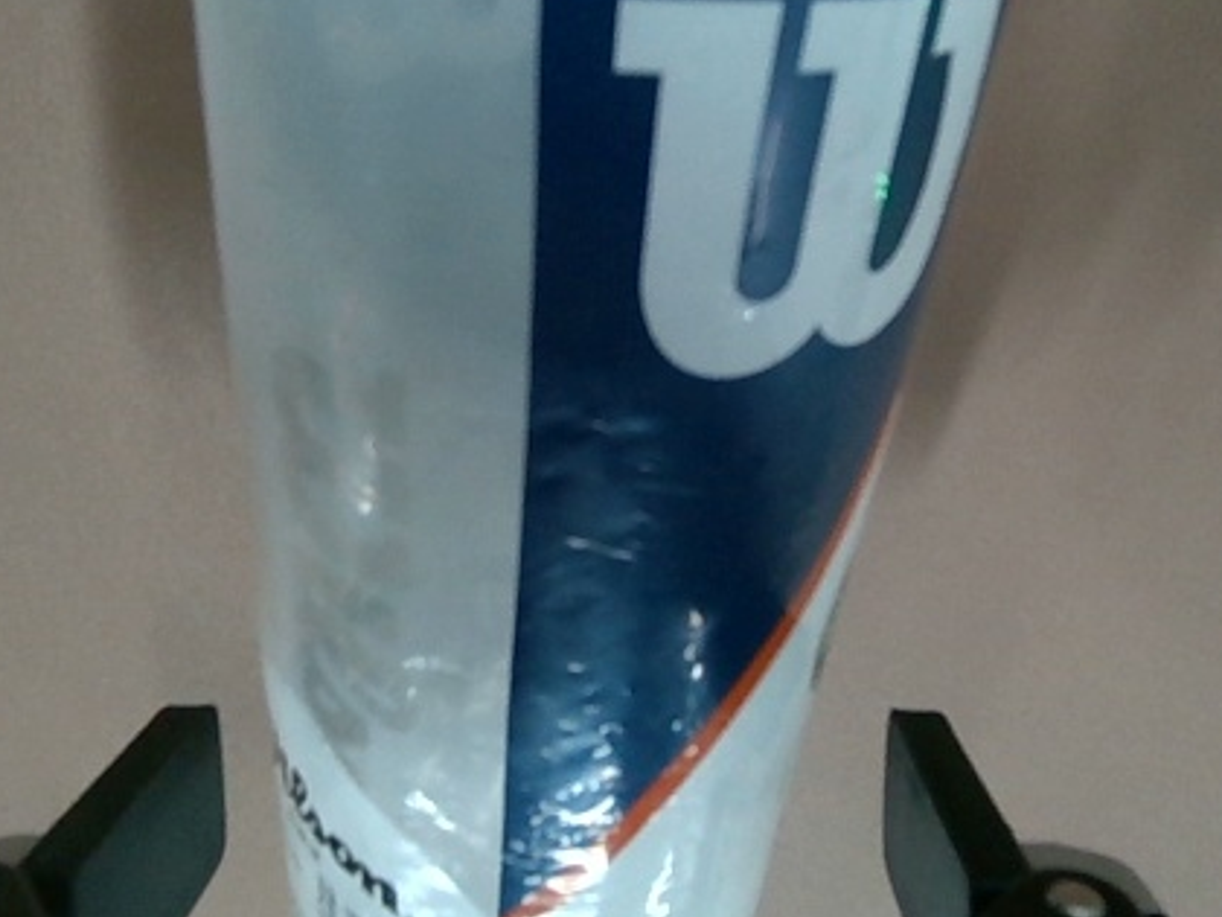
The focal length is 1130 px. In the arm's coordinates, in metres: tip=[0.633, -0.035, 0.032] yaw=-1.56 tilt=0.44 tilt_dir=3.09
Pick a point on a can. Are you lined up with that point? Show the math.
Can: at (644, 275)
Spot straight below the gripper: (552, 773)
Error right in the picture ≈ 0.014 m
Error up in the picture ≈ 0.098 m
Picture right, in the arm's axes = (cos(yaw), sin(yaw)) = (cos(-1.56), sin(-1.56)) = (0.011, -1.000)
Picture up, in the arm's axes = (-sin(yaw), cos(yaw)) = (1.000, 0.011)
Move = error right × picture right + error up × picture up = 0.014 × (0.011, -1.000) + 0.098 × (1.000, 0.011) = (0.098, -0.013) m
New position = tip + move = (0.633, -0.035) + (0.098, -0.013) = (0.731, -0.048) m
Length of the move = √(0.098² + (-0.013)²) = 0.099 m
Lined up (within 0.02 m)? 0.099 ≥ 0.02, so no
